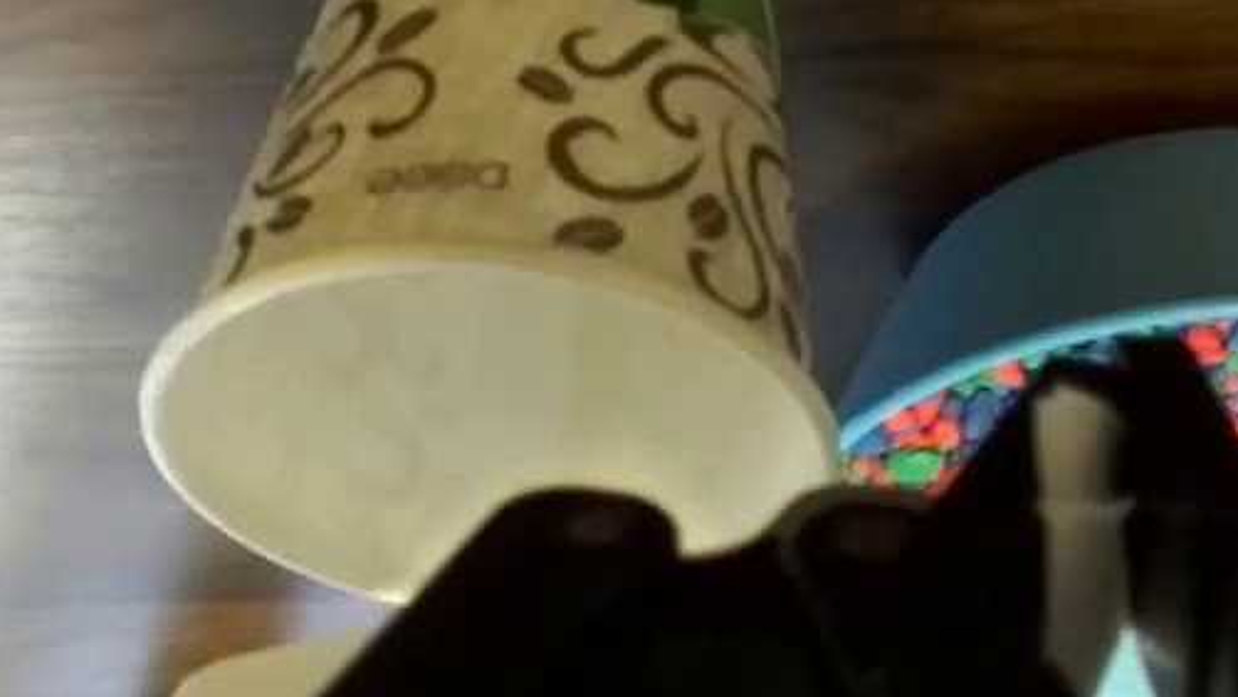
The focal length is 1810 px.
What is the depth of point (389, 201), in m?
0.209
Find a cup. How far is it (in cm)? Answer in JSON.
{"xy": [495, 322], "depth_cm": 21.8}
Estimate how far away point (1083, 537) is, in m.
0.125
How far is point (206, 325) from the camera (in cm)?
21.1
